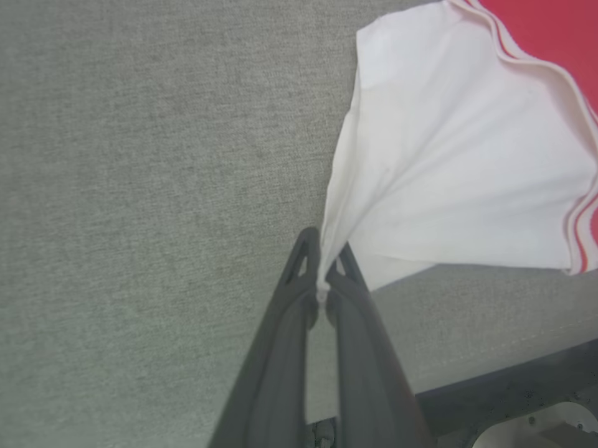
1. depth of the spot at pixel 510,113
Roughly 13.8 cm.
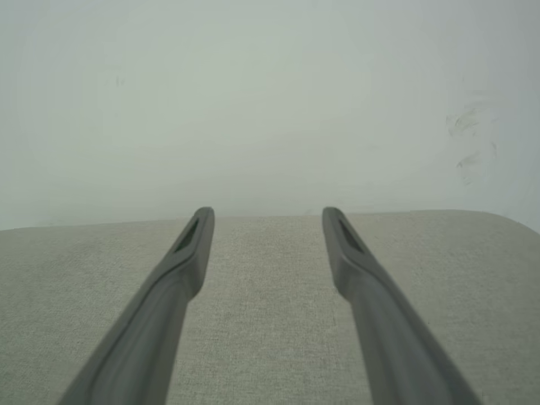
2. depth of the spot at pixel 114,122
Roughly 62.5 cm.
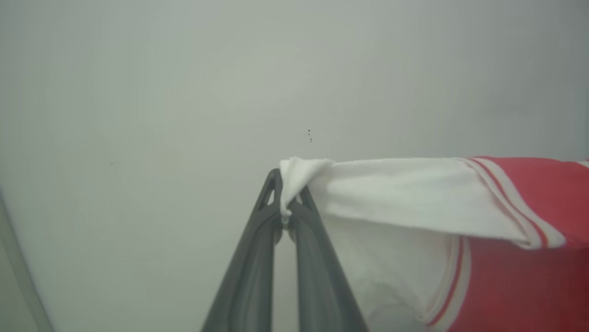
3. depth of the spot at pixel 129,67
Roughly 39.4 cm.
